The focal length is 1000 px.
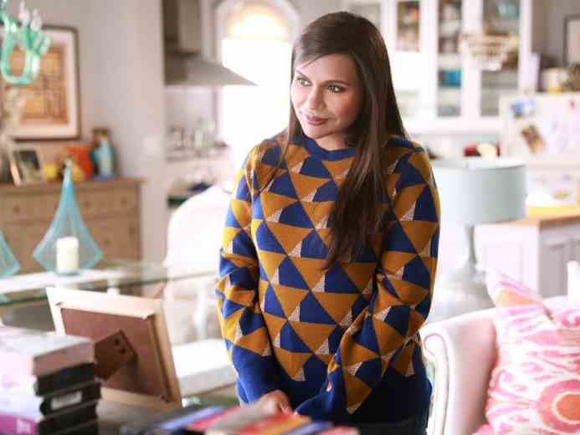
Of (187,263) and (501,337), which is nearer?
(501,337)

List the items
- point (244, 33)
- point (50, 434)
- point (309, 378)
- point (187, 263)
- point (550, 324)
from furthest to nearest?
point (244, 33) > point (187, 263) > point (550, 324) > point (309, 378) > point (50, 434)

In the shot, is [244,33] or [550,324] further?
[244,33]

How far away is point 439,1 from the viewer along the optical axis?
7989mm

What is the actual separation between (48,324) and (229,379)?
1379 mm

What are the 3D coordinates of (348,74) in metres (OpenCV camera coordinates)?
(0.10, -0.23, 1.65)

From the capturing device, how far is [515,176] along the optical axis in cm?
319

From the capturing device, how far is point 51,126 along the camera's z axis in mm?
6633

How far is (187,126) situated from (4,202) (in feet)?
6.69

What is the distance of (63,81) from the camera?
264 inches

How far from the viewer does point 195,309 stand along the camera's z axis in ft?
14.6

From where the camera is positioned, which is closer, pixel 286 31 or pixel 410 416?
pixel 410 416

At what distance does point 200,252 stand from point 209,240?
7 centimetres

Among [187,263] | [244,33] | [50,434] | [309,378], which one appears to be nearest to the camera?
[50,434]

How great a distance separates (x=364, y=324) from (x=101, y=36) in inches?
219

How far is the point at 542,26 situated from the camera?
8238mm

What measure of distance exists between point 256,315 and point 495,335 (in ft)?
3.73

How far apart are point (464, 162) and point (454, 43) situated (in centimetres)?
483

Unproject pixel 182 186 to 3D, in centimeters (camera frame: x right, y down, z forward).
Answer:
(-78, -23, 723)

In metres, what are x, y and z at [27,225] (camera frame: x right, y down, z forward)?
(-1.56, 0.05, 5.98)

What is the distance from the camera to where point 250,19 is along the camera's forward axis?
781 cm

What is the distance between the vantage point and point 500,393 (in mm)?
2503

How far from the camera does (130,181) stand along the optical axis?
256 inches
